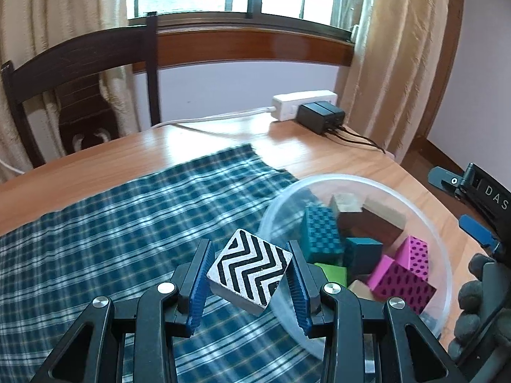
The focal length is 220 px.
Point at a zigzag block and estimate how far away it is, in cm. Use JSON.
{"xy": [249, 270], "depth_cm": 9.6}
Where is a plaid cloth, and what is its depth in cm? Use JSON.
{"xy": [102, 239], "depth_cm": 20.9}
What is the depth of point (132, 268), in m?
0.19
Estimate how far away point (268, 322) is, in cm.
16.4
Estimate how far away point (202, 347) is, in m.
0.14
